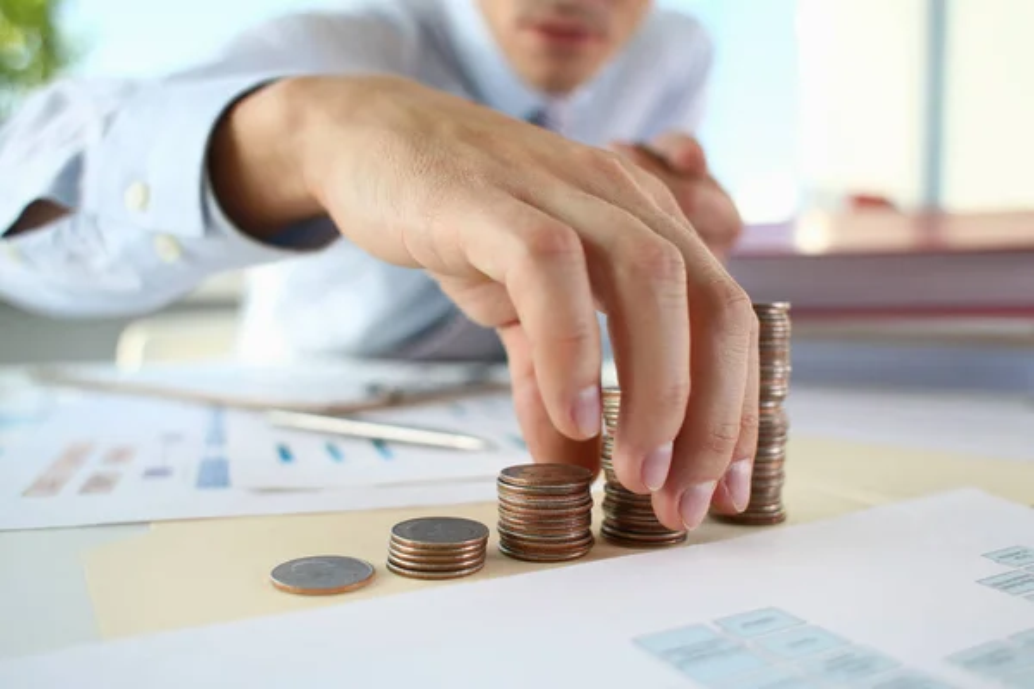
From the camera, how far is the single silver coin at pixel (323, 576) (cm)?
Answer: I'd say 32.5 centimeters.
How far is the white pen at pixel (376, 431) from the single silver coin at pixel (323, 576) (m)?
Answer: Roughly 0.151 meters in a straight line.
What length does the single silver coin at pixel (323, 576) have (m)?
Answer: 0.027 meters or so.
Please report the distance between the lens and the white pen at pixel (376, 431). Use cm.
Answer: 47.3 centimeters from the camera.
